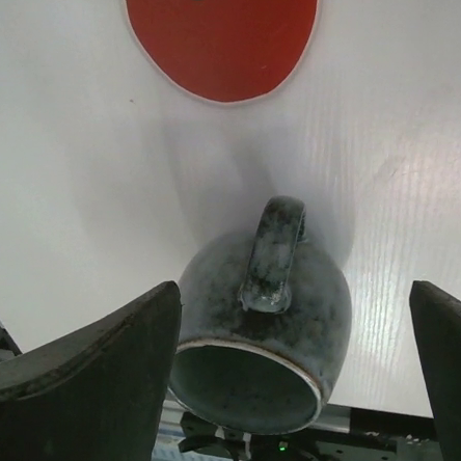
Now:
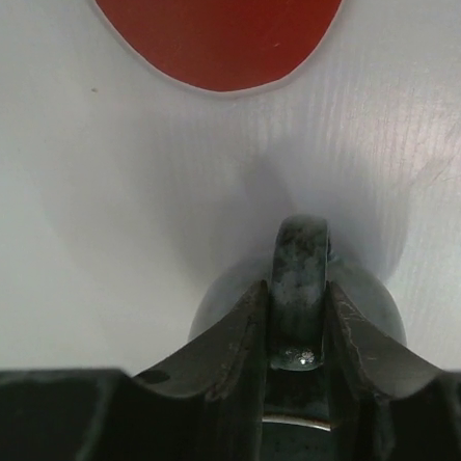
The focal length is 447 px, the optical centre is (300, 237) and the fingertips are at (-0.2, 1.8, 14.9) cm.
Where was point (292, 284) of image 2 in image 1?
[270, 241]
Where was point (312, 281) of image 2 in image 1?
[285, 241]
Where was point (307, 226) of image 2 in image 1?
[289, 204]
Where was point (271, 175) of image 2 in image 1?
[260, 168]
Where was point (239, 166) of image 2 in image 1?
[235, 160]
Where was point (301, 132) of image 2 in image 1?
[284, 134]
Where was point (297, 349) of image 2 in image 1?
[265, 293]
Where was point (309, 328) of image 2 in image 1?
[278, 275]
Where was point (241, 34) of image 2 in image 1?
[238, 60]
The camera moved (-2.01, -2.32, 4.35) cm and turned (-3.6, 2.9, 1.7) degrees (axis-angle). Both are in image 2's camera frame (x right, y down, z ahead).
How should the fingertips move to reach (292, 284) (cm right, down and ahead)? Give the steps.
Match in image 1: (270, 241)
Lens distortion: small
Without the rotation = (270, 241) rotated by (3.6, -2.9, -1.7) degrees = (247, 214)
Shift in y = 214 - 284 = -70 px
Pixels from centre = 214 - 237 = -23 px
Depth = (focal length · move down - pixels from centre · move ahead) / shift = (447 · (-2.32) - (-23) · 4.35) / (-70) = (-1037.04 - (-100.05)) / (-70) = -936.99 / (-70) = 13.4 cm
Right of the camera = (x - centre x) · depth / focal length = (292 - 300) · 13.4 / 447 = -0.2 cm
Down from the camera = (y - centre y) · depth / focal length = (284 - 237) · 13.4 / 447 = 1.4 cm
Offset = (right, down, depth) - fingertips = (-0.2, 1.4, 13.4) - (-0.2, 1.8, 14.9) = (0.0, -0.4, -1.5) cm
Between the fingers? maybe
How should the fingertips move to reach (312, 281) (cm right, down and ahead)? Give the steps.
Match in image 1: (285, 241)
Lens distortion: small
Without the rotation = (285, 241) rotated by (3.6, -2.9, -1.7) degrees = (262, 214)
Shift in y = 214 - 281 = -67 px
Pixels from centre = 214 - 237 = -23 px
Depth = (focal length · move down - pixels from centre · move ahead) / shift = (447 · (-2.32) - (-23) · 4.35) / (-67) = (-1037.04 - (-100.05)) / (-67) = -936.99 / (-67) = 14.0 cm
Right of the camera = (x - centre x) · depth / focal length = (312 - 300) · 14.0 / 447 = 0.4 cm
Down from the camera = (y - centre y) · depth / focal length = (281 - 237) · 14.0 / 447 = 1.4 cm
Offset = (right, down, depth) - fingertips = (0.4, 1.4, 14.0) - (-0.2, 1.8, 14.9) = (0.6, -0.4, -0.9) cm
Between the fingers? yes
